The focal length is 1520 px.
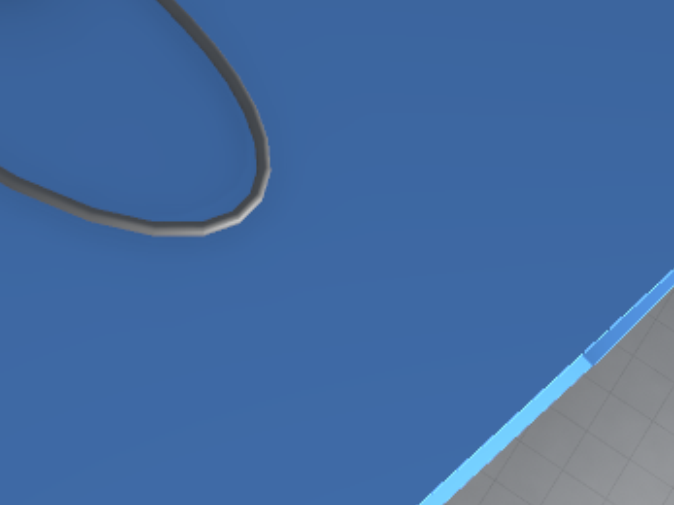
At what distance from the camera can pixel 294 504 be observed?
1.755ft

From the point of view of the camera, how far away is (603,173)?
0.613 metres

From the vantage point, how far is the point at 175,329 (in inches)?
21.80

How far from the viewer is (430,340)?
1.870ft

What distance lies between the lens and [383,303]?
22.55 inches

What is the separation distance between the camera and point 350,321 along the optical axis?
56.7cm

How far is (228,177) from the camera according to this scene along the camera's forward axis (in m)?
0.583
